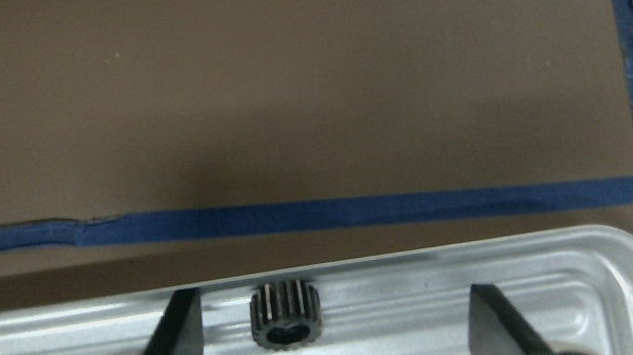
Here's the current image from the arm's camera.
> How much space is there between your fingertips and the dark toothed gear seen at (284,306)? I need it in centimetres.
2.1 cm
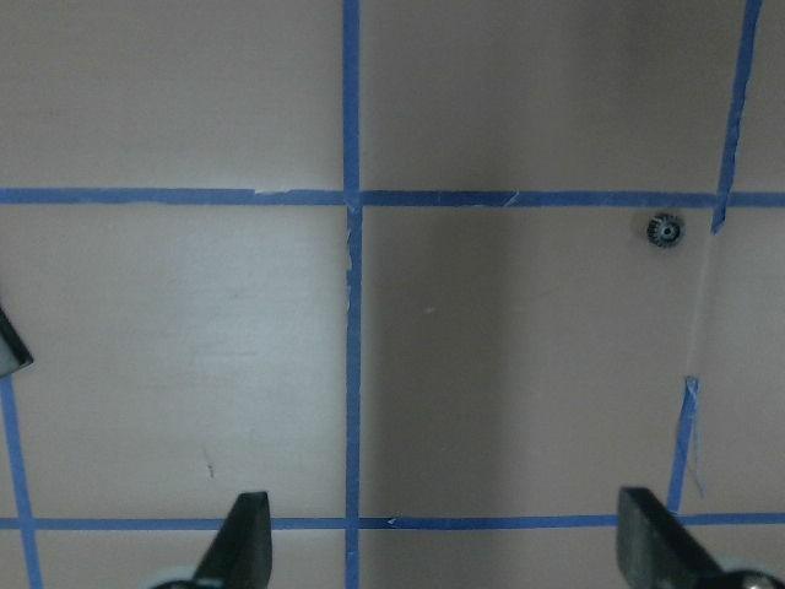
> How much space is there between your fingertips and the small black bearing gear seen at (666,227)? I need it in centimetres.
29.2 cm
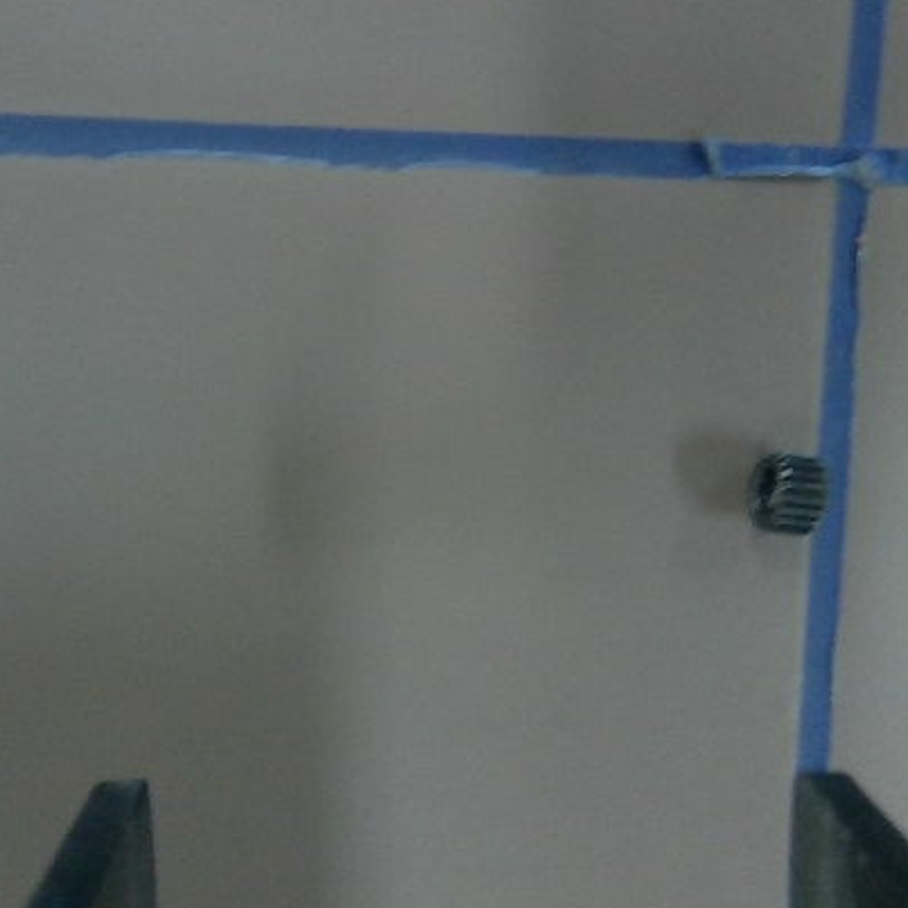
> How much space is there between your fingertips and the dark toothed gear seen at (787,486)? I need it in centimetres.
16.3 cm
